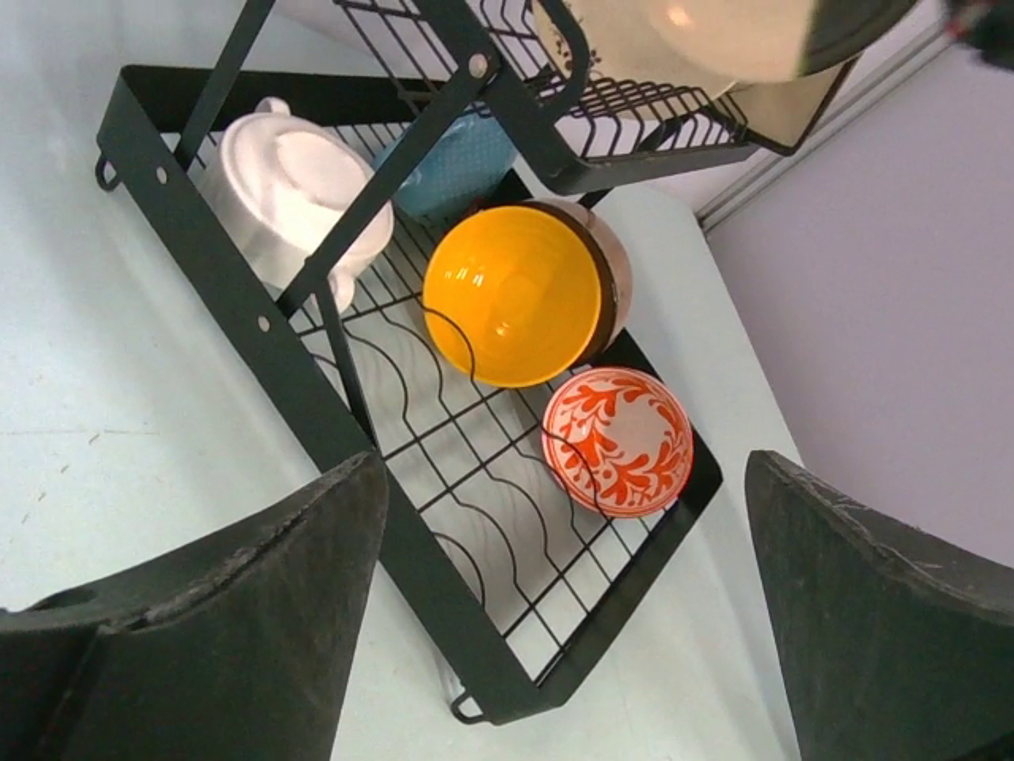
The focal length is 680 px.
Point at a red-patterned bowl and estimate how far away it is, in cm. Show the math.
Pixel: (618, 451)
Edge pixels: (542, 442), (691, 442)
Size in pixels = 691 - 542 = 149 px
True size ≈ 11.0 cm
Depth = focal length · true size / size in pixels = 680 · 11.0 / 149 = 50.2 cm
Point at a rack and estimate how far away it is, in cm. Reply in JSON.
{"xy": [522, 574], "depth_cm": 43.6}
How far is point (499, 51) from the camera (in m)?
0.241
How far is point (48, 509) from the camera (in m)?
0.298
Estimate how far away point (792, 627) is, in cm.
11.8
